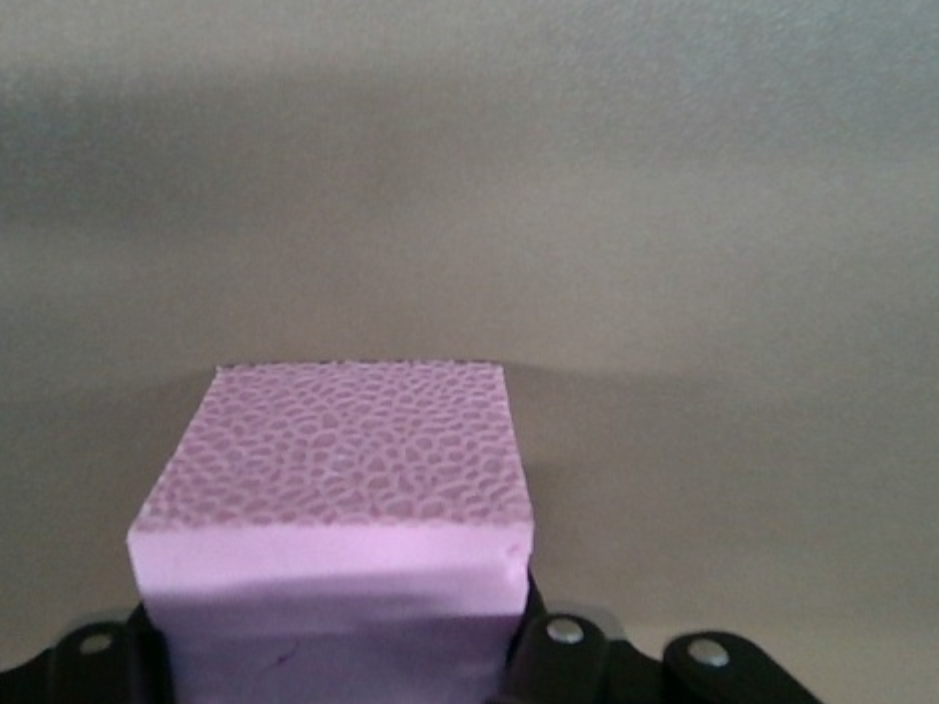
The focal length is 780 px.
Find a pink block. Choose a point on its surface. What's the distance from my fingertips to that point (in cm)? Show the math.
Where the fingertips would meet: at (353, 557), depth ≈ 16.4 cm
Pink block: at (330, 537), depth ≈ 10.9 cm
Ahead = object depth - fingertip depth = 10.9 - 16.4 = -5.5 cm
Right of the fingertips ≈ 0.0 cm
Down from the fingertips ≈ -2.3 cm
Total distance = √(ahead² + right² + down²) = √((-5.5)² + 0.0² + (-2.3)²) = 6.0 cm
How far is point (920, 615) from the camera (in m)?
0.180
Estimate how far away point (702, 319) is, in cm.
16.1
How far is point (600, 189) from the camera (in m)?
0.154
